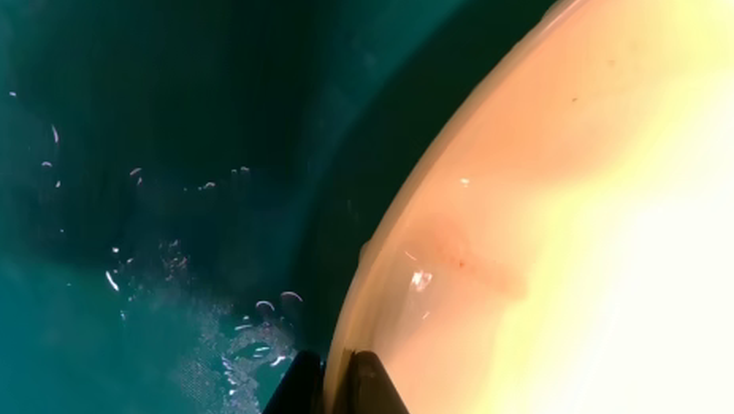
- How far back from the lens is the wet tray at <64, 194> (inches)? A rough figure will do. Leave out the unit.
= 3
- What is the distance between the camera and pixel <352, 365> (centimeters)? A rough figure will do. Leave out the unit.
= 9
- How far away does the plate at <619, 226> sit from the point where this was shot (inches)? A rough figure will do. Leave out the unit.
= 4
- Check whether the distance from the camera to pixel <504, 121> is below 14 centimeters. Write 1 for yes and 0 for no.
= 1
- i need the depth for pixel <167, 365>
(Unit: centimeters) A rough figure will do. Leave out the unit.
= 10
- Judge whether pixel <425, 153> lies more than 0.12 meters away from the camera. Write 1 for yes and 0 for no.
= 0
